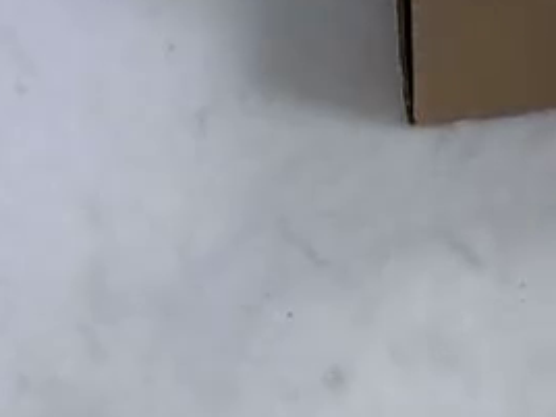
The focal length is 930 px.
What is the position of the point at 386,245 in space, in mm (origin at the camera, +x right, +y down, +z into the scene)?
(23, 8, 201)

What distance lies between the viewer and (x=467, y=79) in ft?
0.651

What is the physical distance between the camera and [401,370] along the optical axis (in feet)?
0.605

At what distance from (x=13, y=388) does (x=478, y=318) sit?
0.098m

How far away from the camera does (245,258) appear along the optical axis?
20.4 centimetres

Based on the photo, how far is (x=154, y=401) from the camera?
0.616ft

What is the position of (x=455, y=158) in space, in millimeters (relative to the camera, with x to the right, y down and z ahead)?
(39, -11, 210)

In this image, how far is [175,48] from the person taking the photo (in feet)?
0.792

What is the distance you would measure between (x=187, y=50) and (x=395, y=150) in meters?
0.062

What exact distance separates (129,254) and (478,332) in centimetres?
7.8

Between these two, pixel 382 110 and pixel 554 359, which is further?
pixel 382 110

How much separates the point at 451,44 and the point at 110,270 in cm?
8.6

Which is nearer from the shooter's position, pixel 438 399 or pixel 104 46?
pixel 438 399

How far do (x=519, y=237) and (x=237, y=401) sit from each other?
0.222 ft

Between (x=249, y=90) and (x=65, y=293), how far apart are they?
6.7 cm

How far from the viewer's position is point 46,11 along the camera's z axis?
255 millimetres

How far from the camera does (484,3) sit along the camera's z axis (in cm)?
17.8

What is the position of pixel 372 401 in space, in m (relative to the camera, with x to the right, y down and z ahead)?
(0.019, 0.038, 0.182)

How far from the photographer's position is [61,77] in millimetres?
241

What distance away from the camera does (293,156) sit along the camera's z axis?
21.7 centimetres

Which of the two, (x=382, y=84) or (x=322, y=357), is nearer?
(x=322, y=357)
